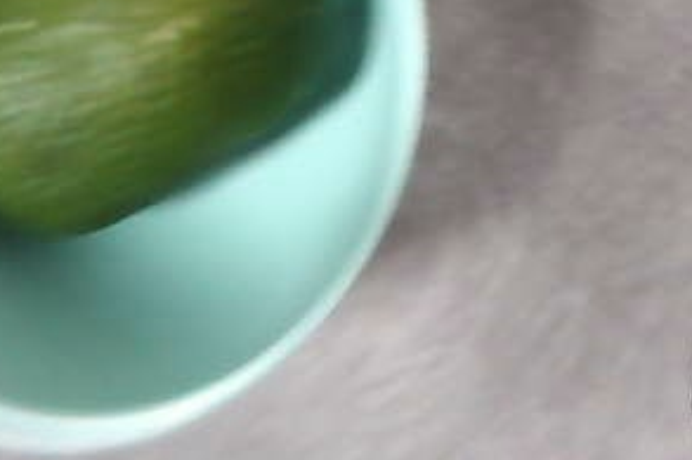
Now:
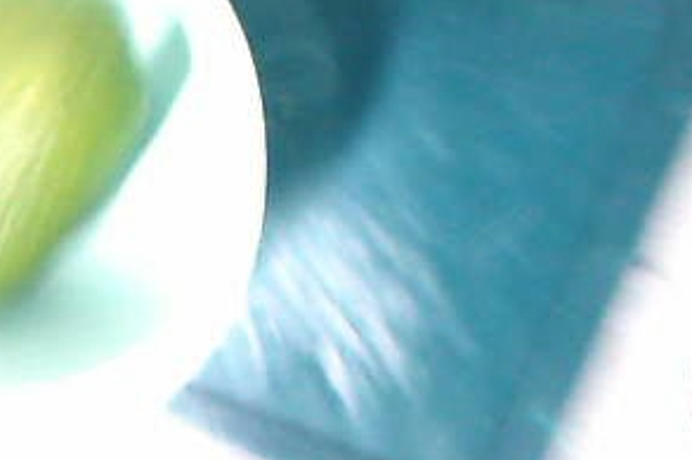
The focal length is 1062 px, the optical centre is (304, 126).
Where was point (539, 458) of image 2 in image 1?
out of view
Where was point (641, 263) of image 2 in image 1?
out of view
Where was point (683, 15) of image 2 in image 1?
out of view
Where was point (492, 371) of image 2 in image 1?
out of view
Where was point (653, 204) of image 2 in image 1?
out of view
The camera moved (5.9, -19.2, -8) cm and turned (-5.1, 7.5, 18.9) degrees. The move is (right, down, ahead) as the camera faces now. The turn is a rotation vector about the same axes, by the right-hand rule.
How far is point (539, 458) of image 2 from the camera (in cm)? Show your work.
In image 1: out of view, so can't triangulate
Depth by eye ≈ 26.3 cm
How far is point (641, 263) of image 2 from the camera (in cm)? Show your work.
In image 1: out of view, so can't triangulate
Depth by eye ≈ 25.4 cm
